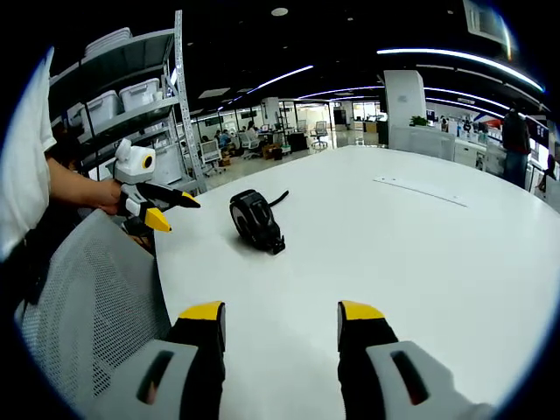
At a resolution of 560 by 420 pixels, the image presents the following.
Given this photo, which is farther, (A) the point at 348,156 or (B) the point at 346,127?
(B) the point at 346,127

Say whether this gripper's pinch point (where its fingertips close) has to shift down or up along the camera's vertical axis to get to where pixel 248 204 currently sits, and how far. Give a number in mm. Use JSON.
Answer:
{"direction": "up", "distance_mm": 81}

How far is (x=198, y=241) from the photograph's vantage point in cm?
34.3

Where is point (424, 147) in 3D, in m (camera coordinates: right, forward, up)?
(0.805, 0.768, 0.395)

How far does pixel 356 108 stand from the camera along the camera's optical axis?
15.918 feet

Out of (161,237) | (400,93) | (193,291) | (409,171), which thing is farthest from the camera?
(400,93)

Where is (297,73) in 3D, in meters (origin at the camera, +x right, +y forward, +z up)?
(0.392, 3.958, 3.958)

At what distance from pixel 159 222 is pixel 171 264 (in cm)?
9.9

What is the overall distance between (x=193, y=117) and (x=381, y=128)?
545.3 centimetres

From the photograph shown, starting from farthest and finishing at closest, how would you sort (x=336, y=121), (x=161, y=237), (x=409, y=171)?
1. (x=336, y=121)
2. (x=409, y=171)
3. (x=161, y=237)

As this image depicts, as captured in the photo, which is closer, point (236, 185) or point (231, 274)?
point (231, 274)

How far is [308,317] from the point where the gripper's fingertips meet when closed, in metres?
0.070

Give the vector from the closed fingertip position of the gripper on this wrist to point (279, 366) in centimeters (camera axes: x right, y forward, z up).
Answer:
(-0.7, 0.4, -7.5)

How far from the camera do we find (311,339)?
0.497 feet

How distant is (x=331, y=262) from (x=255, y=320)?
0.127 metres

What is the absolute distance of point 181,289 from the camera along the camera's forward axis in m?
0.232

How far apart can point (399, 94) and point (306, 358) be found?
5447 millimetres

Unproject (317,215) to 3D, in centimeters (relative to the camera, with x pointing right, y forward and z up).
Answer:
(6.8, 36.1, 0.3)

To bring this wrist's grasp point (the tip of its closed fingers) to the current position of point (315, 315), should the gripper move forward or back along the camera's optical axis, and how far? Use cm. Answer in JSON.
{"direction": "forward", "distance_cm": 5.1}

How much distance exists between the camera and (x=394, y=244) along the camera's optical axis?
246 millimetres

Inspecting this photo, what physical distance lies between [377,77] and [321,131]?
8.193ft

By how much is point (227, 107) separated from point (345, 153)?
17.493 ft

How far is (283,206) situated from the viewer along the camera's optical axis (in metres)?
0.426

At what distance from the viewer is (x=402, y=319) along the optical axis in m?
0.142

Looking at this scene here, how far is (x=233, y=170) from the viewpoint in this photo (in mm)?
4025

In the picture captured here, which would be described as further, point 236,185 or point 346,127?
point 346,127

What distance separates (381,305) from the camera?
0.545ft
